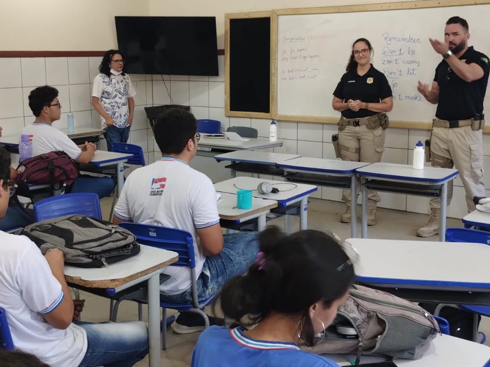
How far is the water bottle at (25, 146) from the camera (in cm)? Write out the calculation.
Endpoints: (21, 134), (21, 162)
True size: about 20.7 cm
Size in the image = 162 - 134 = 28 px
Focal length: about 590 px
Distance from the camera = focal length * true size / size in the image = 590 * 20.7 / 28 = 436.2 cm
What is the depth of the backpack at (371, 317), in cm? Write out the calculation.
Endpoints: (301, 346), (423, 353)
True size: about 33.0 cm
Size in the image = sqrt((423 - 301)^2 + (353 - 346)^2) = 122 px
Distance from the camera = focal length * true size / size in the image = 590 * 33.0 / 122 = 159.6 cm
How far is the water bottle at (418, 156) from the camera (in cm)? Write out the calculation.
Endpoints: (419, 140), (418, 169)
True size: about 20.5 cm
Size in the image = sqrt((419 - 418)^2 + (169 - 140)^2) = 29 px
Distance from the camera = focal length * true size / size in the image = 590 * 20.5 / 29 = 417.1 cm
